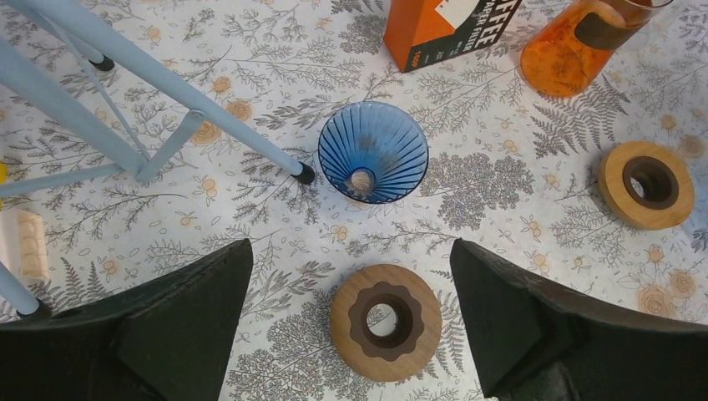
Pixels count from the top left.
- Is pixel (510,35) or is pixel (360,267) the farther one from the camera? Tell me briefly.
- My answer is pixel (510,35).
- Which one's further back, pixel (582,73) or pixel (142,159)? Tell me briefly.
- Pixel (582,73) is further.
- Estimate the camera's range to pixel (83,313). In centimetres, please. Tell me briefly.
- Its depth is about 7.3 cm.
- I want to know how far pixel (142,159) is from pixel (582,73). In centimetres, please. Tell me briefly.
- Around 46.2 cm, point to point.
